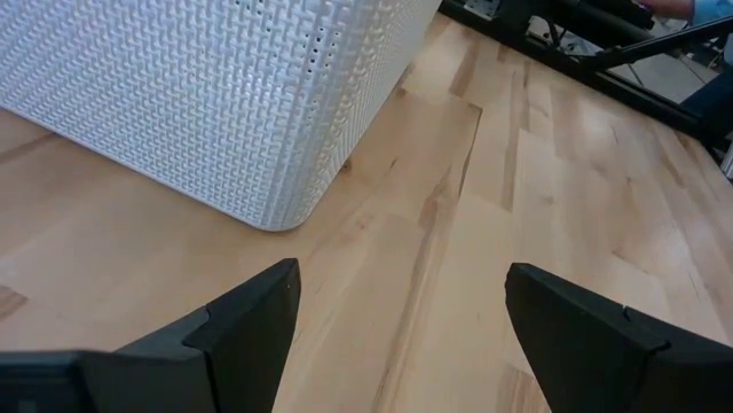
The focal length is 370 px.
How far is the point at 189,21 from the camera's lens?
141 mm

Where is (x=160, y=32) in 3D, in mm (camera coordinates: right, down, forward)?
(-84, -71, 148)

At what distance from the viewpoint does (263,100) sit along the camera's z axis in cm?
15.1

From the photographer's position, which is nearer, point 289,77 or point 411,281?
point 289,77

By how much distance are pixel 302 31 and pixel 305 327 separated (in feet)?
0.407

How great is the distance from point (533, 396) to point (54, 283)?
0.726ft

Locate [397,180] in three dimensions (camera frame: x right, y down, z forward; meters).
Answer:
(0.020, -0.021, 0.263)

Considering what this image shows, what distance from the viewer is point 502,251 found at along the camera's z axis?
0.813 feet

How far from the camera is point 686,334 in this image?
0.063m

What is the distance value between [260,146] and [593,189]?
32.2 centimetres

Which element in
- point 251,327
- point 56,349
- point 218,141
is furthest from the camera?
point 218,141

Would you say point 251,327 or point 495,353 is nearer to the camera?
point 251,327

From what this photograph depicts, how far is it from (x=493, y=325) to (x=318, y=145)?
0.136m

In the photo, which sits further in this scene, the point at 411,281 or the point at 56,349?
the point at 411,281

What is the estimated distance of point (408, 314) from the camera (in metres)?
0.192

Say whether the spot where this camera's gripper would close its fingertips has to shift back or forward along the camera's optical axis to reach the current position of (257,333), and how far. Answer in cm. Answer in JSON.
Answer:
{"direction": "back", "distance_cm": 3.4}

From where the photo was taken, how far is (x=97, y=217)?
0.172 meters

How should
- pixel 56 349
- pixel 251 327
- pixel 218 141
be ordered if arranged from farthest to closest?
pixel 218 141 → pixel 56 349 → pixel 251 327

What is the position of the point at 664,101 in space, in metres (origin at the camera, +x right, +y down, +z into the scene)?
(0.471, -0.174, 0.585)

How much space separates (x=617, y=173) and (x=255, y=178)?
0.388m

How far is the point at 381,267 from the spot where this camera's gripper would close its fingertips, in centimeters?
9.8

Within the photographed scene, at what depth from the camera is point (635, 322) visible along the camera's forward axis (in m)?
0.067

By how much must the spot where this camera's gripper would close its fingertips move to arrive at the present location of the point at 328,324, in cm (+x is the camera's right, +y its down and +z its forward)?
(-3.0, 3.4, 6.5)

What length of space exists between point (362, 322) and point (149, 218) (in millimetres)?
116

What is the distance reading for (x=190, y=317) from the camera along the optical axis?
69mm

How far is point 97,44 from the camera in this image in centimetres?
15.8

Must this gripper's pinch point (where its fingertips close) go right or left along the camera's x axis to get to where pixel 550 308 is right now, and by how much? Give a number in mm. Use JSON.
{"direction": "right", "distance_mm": 31}
